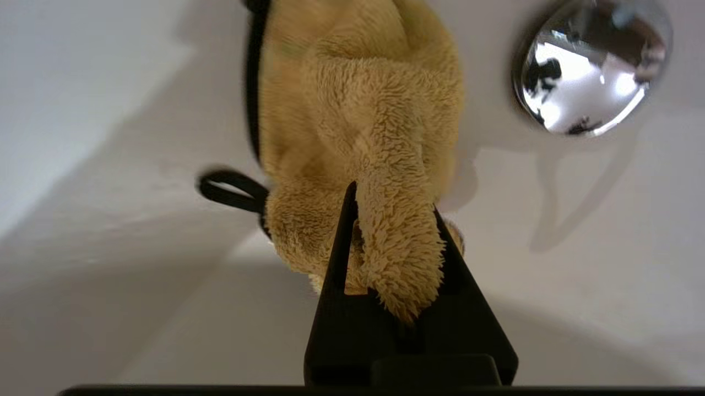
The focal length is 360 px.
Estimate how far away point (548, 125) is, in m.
0.201
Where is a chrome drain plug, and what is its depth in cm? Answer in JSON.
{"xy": [592, 66], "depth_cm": 18.4}
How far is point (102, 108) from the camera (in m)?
0.184
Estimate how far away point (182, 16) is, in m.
0.175
